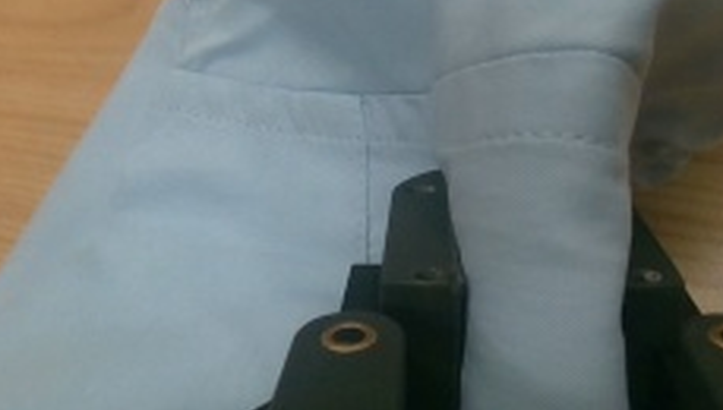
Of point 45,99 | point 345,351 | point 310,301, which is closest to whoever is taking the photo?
point 345,351

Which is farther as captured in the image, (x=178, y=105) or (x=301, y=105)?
(x=178, y=105)

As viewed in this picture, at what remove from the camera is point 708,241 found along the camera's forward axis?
0.394 ft

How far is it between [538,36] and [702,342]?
0.126 feet

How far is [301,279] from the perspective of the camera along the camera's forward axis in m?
0.14

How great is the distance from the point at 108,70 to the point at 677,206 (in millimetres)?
148

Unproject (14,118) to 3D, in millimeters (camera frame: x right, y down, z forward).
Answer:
(-93, -24, 197)

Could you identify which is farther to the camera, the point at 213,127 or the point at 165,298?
the point at 213,127

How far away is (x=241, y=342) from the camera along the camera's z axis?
0.445 ft

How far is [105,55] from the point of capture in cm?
19.5

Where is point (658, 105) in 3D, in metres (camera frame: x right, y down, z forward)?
(0.041, -0.014, 0.091)

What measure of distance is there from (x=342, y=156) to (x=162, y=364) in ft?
0.17

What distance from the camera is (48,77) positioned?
0.20 meters

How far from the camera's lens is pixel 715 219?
12.1 centimetres

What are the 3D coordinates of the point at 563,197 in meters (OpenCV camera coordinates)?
(0.023, -0.001, 0.075)

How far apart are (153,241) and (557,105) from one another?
106mm

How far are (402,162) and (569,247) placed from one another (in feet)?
0.21

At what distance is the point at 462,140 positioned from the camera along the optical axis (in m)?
0.08

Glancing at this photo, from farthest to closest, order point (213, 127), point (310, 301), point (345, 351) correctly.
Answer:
point (213, 127), point (310, 301), point (345, 351)

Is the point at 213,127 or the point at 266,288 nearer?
the point at 266,288

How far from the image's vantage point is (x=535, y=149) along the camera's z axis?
3.03 inches

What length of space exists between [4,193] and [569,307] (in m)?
0.16

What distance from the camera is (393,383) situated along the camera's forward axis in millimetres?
64
